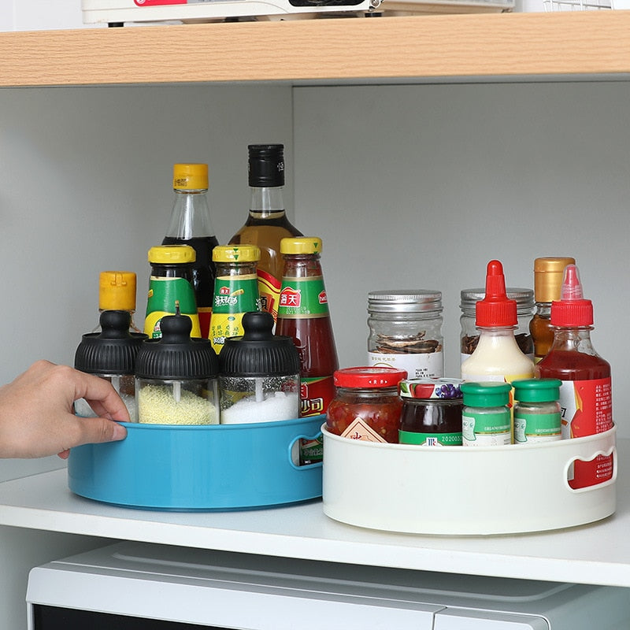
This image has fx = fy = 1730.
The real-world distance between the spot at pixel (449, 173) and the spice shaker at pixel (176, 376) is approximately 0.75m.
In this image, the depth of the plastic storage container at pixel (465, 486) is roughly 1.52m.
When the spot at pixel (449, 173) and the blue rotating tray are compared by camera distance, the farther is the spot at pixel (449, 173).
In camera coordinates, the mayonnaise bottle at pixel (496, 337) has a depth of 1.61m.
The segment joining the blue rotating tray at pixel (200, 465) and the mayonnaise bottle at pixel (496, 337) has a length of 0.30m.
